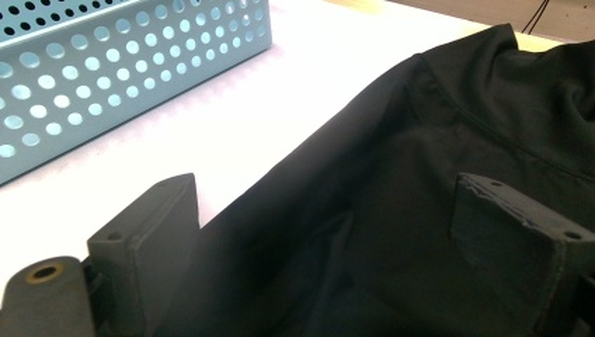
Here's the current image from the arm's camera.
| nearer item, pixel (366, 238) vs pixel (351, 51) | pixel (366, 238) |
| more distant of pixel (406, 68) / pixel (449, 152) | pixel (406, 68) |
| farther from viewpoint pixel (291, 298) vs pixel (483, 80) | pixel (483, 80) |
